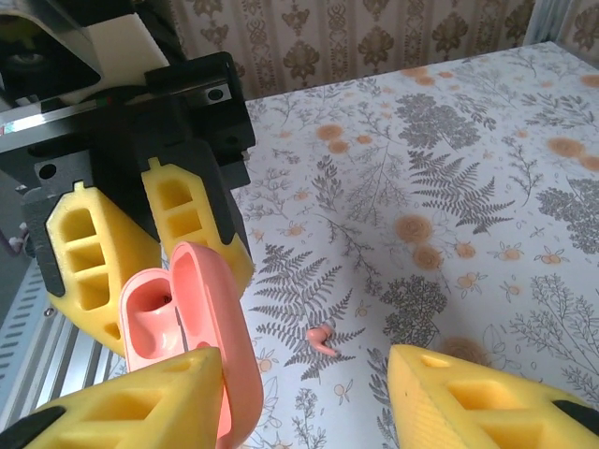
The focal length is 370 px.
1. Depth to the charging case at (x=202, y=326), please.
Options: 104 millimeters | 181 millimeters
104 millimeters
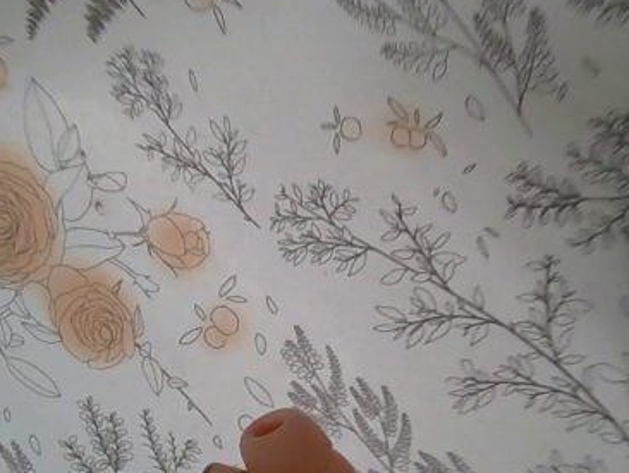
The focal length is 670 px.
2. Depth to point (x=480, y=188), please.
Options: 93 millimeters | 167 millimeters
167 millimeters
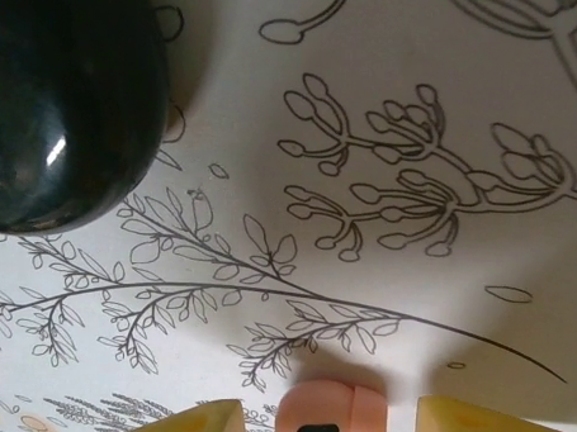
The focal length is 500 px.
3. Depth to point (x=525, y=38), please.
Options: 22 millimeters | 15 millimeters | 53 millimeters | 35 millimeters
53 millimeters
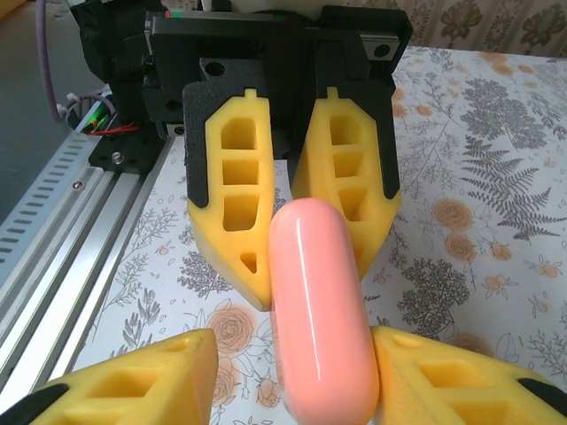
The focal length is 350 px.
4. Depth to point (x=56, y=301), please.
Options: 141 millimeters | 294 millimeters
294 millimeters
